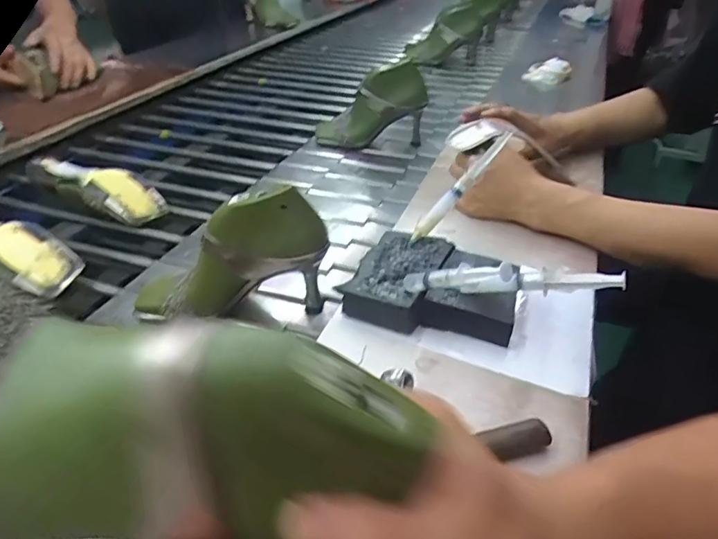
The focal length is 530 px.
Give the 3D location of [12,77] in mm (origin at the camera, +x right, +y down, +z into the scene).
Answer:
(-720, -401, 1173)

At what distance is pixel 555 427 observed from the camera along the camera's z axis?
412mm

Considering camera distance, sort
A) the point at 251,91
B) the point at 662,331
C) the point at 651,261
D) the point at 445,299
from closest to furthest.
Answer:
the point at 445,299, the point at 651,261, the point at 662,331, the point at 251,91

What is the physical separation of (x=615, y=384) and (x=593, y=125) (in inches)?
17.13

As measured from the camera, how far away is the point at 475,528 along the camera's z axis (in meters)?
0.206

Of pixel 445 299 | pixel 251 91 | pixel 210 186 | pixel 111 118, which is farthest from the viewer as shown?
pixel 251 91

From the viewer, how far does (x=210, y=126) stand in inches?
46.40

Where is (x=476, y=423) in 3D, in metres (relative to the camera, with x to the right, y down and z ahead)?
(0.097, 0.127, 0.426)

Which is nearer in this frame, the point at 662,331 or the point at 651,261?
the point at 651,261

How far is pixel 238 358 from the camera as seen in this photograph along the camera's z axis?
0.613 ft

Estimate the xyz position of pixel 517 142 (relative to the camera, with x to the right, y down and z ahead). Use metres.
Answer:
(0.214, -0.171, 0.691)

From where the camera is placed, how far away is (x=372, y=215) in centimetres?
80.5

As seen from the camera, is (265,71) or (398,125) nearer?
(398,125)

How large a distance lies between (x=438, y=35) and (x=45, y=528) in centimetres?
153.9

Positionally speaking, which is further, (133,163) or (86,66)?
(86,66)

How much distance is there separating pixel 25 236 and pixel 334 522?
62.9cm

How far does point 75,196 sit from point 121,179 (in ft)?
0.215

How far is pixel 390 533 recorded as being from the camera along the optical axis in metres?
0.195

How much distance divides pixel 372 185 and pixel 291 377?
2.418 feet

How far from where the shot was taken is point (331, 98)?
126.8cm

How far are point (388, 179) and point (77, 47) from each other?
762 millimetres

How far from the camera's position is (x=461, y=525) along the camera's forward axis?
0.667 ft

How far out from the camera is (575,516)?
241 mm
